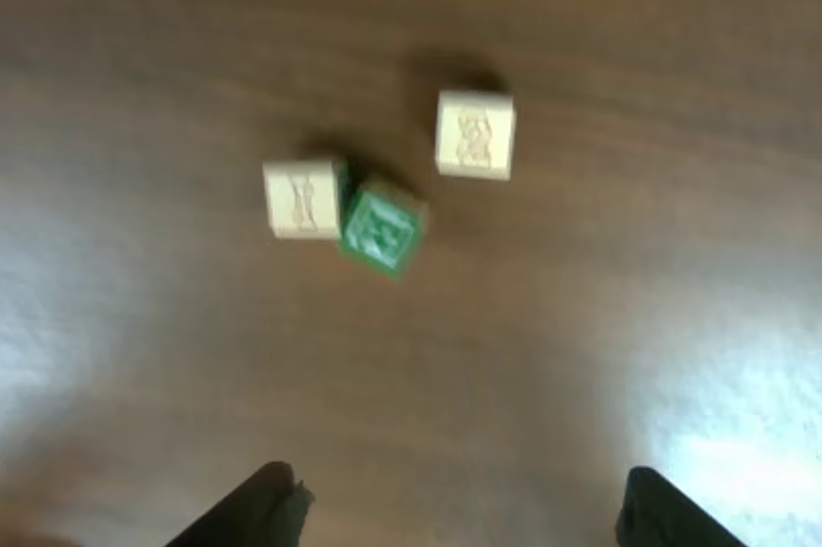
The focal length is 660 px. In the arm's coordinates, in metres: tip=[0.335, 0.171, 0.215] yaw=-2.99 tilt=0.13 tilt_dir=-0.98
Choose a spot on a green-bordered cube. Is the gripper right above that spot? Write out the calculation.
Green-bordered cube: pixel (387, 216)
Spot straight below the gripper: (485, 185)
Gap right in the picture ≈ -0.042 m
Gap up in the picture ≈ -0.009 m
Picture right, in the arm's axes = (cos(yaw), sin(yaw)) = (cos(-2.99), sin(-2.99)) = (-0.989, -0.151)
Picture up, in the arm's axes = (-sin(yaw), cos(yaw)) = (0.151, -0.989)
Move = gap right * picture right + gap up * picture up = -0.042 * (-0.989, -0.151) + (-0.009) * (0.151, -0.989) = (0.040, 0.015) m
Target = tip + move = (0.335, 0.171) + (0.040, 0.015) = (0.375, 0.186) m
Length of the move = sqrt(0.040^2 + 0.015^2) = 0.043 m
Lined up (within 0.02 m)? 0.043 >= 0.02, so no
